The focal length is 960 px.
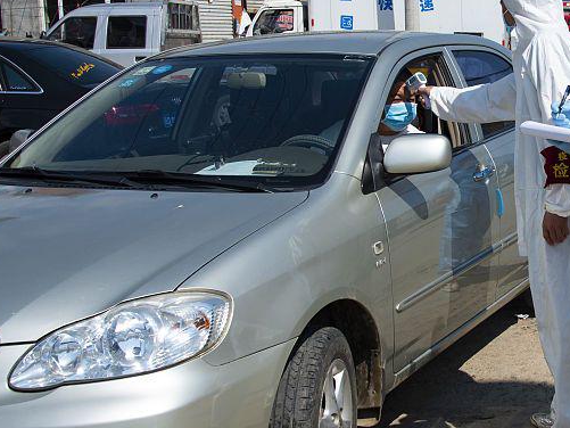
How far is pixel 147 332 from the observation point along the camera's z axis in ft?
9.30

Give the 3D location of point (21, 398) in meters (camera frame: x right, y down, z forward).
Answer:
(-0.70, 0.49, 2.78)

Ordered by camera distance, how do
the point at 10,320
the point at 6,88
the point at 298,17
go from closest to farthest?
the point at 10,320 < the point at 6,88 < the point at 298,17

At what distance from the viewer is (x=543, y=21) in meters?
3.66

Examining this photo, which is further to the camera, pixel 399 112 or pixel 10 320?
pixel 399 112

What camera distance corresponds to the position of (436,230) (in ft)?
13.0

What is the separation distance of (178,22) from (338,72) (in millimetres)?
14056

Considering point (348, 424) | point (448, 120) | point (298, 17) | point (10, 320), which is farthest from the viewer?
point (298, 17)

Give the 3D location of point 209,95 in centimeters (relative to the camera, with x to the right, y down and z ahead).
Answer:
(-33, -53, 430)

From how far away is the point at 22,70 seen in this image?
336 inches

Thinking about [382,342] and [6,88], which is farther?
[6,88]

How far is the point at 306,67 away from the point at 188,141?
59cm

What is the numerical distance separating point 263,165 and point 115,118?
3.04 ft

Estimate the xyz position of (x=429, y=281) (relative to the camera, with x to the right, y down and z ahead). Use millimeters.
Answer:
(587, 274, 3901)

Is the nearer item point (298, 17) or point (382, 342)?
point (382, 342)

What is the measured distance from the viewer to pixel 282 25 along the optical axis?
22.1 meters

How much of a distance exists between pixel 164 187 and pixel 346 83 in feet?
2.92

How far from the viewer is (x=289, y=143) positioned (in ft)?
12.6

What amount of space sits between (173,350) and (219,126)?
4.98ft

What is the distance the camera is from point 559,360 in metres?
3.64

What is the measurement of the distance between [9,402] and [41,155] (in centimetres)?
172

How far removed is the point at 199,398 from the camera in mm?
2785

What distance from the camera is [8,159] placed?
14.2ft
